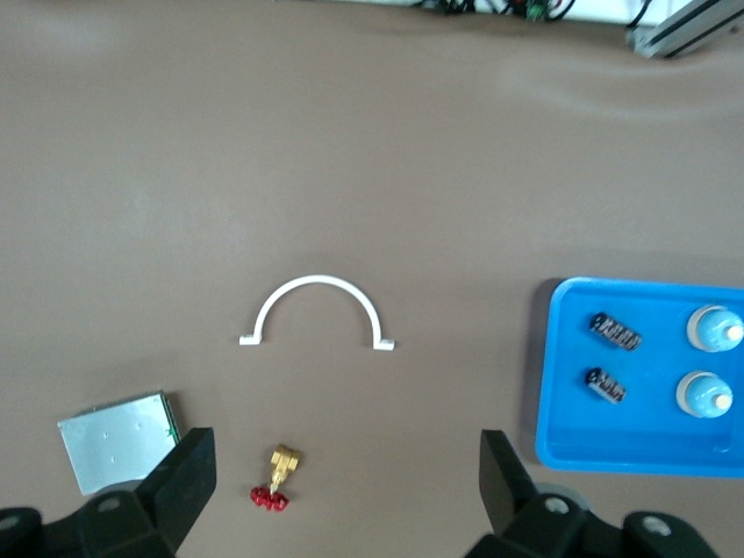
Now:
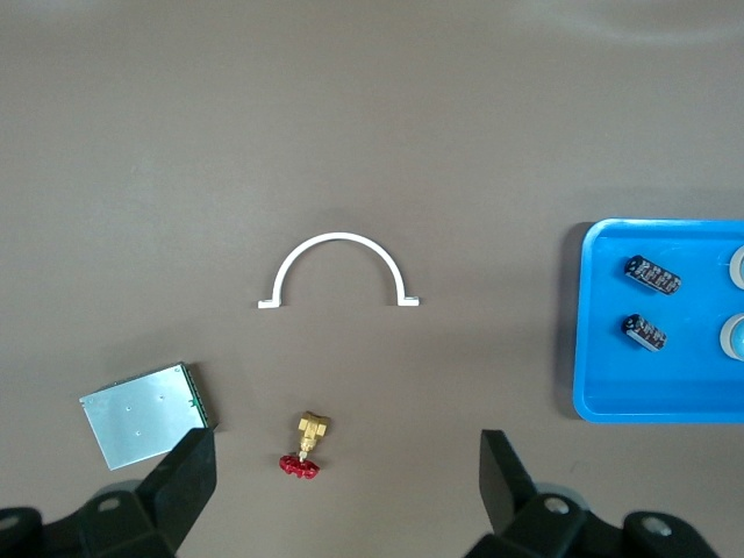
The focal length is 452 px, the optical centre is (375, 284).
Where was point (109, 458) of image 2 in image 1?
[83, 484]
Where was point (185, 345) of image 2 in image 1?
[166, 375]
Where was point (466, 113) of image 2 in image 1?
[448, 170]
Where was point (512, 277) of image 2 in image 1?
[483, 326]
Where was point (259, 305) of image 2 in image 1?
[241, 340]
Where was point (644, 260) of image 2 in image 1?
[608, 318]
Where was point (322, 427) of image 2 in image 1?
[294, 460]
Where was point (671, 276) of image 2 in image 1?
[632, 333]
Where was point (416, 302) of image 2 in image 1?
[391, 346]
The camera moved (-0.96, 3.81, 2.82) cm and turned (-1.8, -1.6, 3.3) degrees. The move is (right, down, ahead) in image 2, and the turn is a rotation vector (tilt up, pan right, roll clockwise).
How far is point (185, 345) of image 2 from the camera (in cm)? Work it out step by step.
Same point in image 1: (166, 375)
Lens distortion: small
With the camera's turn undone = (166, 375) rotated by (1.8, 1.6, -3.3) degrees = (187, 371)
Parallax in y = 371 - 345 = 26 px
Pixels from centre = 371 - 284 = 87 px
Depth = (focal length · move down - pixels from centre · move ahead) / parallax = (452 · 3.81 - 87 · 2.82) / 26 = (1722.12 - 245.34) / 26 = 1476.78 / 26 = 56.8 cm
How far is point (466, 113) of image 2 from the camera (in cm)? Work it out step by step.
Same point in image 1: (448, 170)
Lens distortion: small
With the camera's turn undone = (448, 170) rotated by (1.8, 1.6, -3.3) degrees = (454, 150)
Parallax in y = 150 - 113 = 37 px
Pixels from centre = 150 - 284 = -134 px
Depth = (focal length · move down - pixels from centre · move ahead) / parallax = (452 · 3.81 - (-134) · 2.82) / 37 = (1722.12 - (-377.88)) / 37 = 2100 / 37 = 56.8 cm
